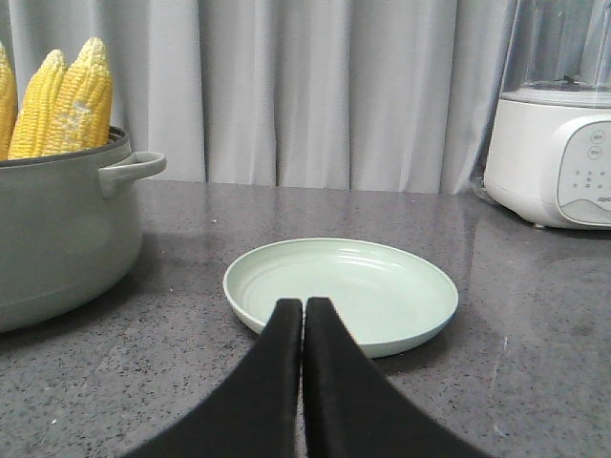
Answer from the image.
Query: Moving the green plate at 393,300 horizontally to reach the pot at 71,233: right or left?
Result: left
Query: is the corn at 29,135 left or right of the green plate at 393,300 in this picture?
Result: left
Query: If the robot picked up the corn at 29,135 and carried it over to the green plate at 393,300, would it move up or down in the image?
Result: down
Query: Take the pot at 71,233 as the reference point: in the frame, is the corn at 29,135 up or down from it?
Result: up
